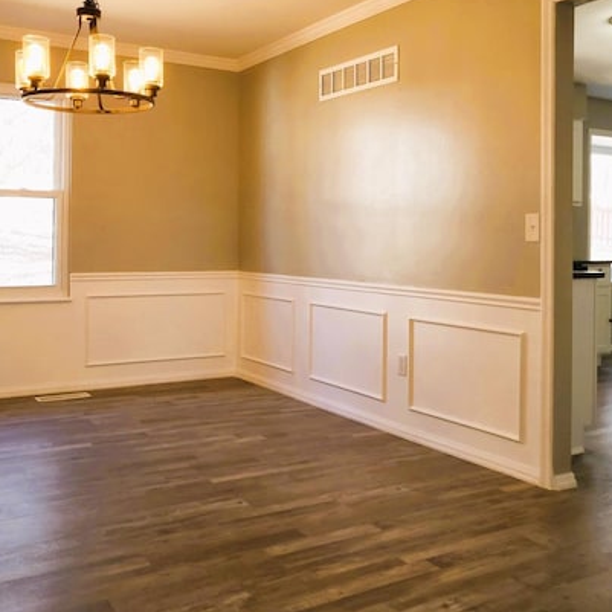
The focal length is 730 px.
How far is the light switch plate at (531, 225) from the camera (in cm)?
345.4
